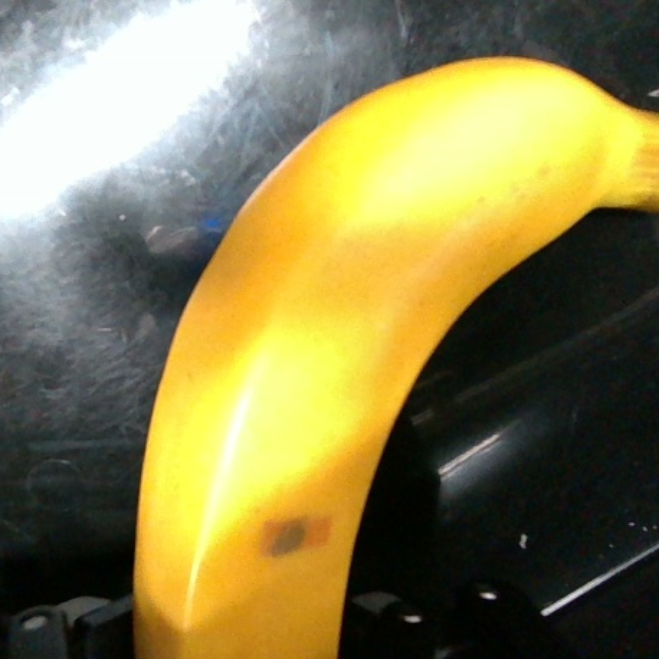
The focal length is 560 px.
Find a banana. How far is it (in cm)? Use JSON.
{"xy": [317, 360], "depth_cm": 8.6}
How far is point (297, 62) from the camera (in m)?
0.108
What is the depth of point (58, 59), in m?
0.106
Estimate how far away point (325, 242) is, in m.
0.083
